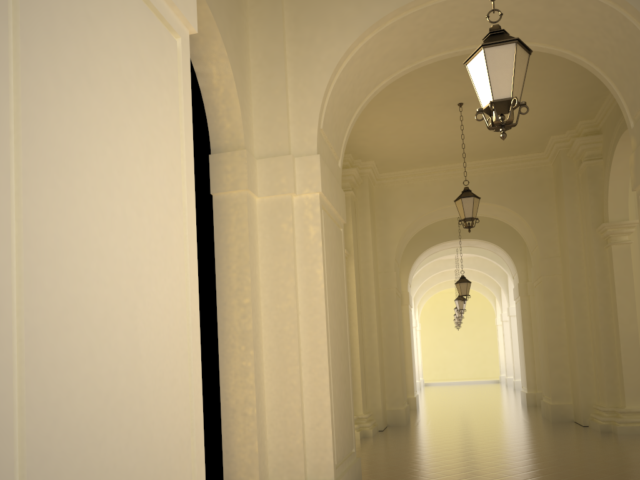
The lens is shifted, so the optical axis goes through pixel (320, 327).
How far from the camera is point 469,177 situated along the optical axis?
1403 centimetres

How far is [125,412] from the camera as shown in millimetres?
2232

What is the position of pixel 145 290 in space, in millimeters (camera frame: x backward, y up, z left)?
(-2446, 163, 778)

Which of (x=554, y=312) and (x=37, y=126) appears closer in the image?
(x=37, y=126)

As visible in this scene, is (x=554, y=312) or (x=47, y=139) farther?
(x=554, y=312)

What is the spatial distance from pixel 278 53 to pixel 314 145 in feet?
3.72

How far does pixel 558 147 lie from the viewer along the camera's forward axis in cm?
1256

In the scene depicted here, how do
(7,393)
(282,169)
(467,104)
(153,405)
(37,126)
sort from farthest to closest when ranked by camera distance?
(467,104) → (282,169) → (153,405) → (37,126) → (7,393)

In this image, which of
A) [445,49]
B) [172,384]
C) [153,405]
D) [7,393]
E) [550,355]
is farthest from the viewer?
[550,355]

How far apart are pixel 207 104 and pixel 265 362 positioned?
2.84 metres

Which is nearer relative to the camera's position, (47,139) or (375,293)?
(47,139)

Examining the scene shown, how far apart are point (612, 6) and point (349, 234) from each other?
302 inches

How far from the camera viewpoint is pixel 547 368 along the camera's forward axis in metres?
13.6

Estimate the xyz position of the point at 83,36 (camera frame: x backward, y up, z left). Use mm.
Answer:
(-2127, 1130, 919)

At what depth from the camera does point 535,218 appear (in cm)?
1361

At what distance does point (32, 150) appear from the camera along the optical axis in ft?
5.96

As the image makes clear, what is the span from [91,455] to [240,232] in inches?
162

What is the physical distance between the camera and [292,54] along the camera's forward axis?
20.5 feet

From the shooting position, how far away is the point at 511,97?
4.02 m

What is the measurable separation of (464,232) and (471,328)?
22293mm

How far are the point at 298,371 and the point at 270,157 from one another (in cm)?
241

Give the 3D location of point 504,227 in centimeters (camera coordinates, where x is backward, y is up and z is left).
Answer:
(-1810, 331, -611)

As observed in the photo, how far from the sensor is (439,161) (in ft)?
45.0
